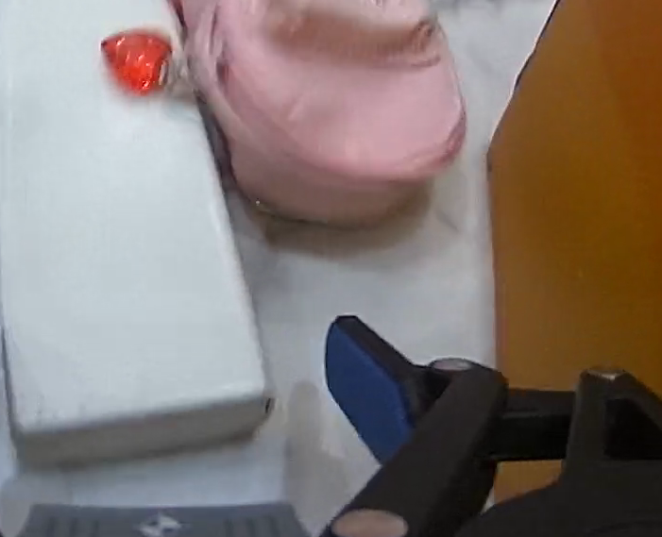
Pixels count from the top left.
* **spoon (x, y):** Not in the image
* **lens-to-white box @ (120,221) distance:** 16.2 centimeters
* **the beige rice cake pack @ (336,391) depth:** No beige rice cake pack visible
